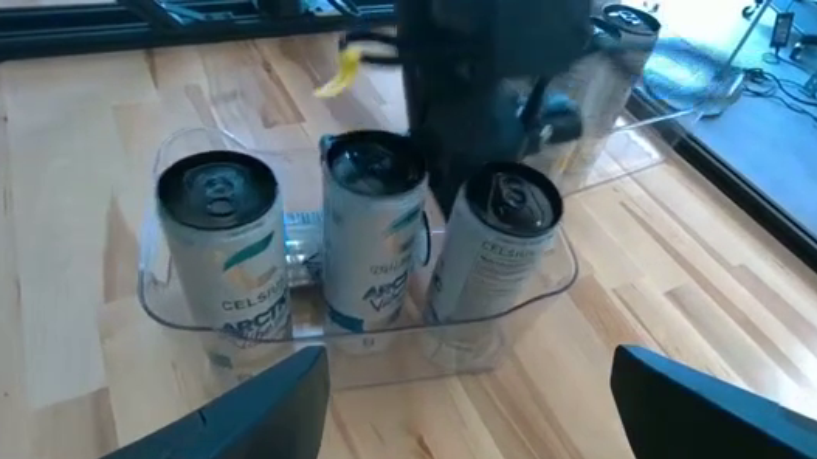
Question: Does the end effector have to travel left to line up with the soda can near (374, 163)? Return a boolean.
Answer: true

Question: How far ahead, along the approach direction, is the soda can near (374, 163) from the gripper fingers (cm)? Just the number.
Answer: 17.0

Question: Tell me whether the soda can near (374, 163) is above or below the gripper axis in the wrist view, and how far. (Unit: cm) Just the number. Positive means up.
Answer: +2.0

